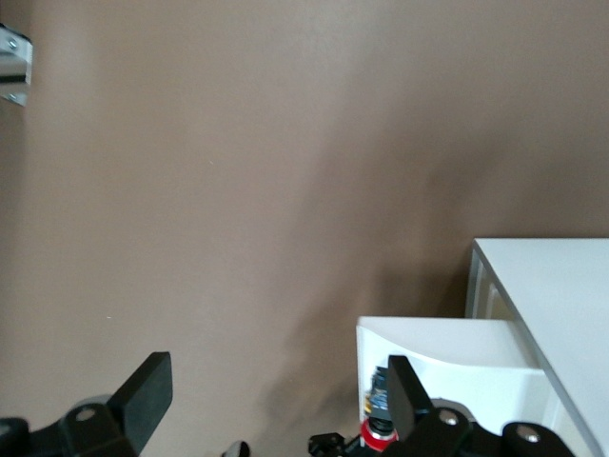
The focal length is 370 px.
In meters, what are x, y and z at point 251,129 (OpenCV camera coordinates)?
(-0.064, -0.115, 0.423)

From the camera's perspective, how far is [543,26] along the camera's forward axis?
1.132 feet

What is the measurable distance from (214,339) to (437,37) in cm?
49.2

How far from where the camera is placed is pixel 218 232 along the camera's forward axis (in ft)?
1.59

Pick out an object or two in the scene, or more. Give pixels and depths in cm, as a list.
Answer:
- button (381, 437): 35.7 cm

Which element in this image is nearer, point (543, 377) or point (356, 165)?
point (543, 377)

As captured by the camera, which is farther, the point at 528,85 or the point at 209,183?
the point at 209,183

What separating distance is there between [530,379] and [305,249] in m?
0.28

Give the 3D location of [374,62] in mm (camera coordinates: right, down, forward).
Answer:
(69, -172, 377)

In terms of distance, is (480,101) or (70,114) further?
(70,114)

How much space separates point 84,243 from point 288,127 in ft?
1.12

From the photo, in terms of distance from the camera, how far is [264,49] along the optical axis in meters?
0.39

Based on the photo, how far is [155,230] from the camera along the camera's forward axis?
1.630ft

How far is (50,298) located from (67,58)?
14.36 inches

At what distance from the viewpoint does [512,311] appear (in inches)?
12.59

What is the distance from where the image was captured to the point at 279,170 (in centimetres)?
43.9

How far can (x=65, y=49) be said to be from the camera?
412 millimetres

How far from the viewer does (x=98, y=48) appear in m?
0.41
